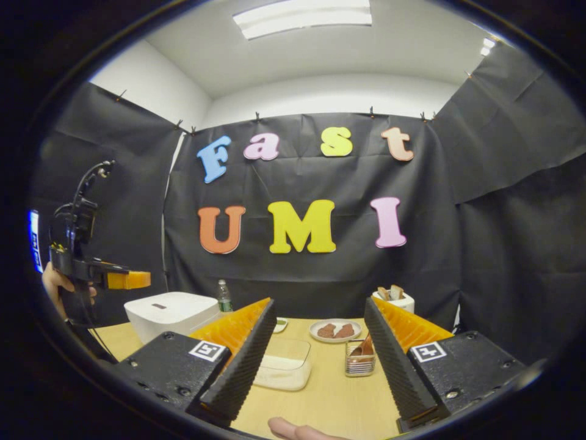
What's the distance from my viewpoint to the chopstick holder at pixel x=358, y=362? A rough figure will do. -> 36 cm
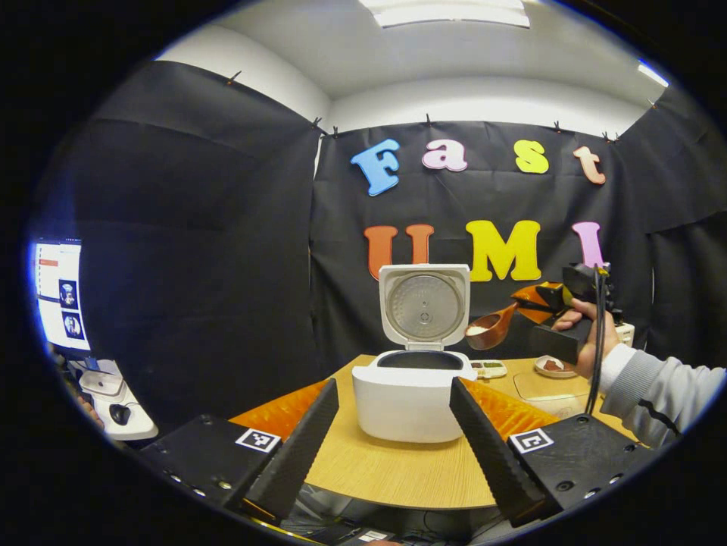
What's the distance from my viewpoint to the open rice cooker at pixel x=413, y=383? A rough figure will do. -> 33 cm
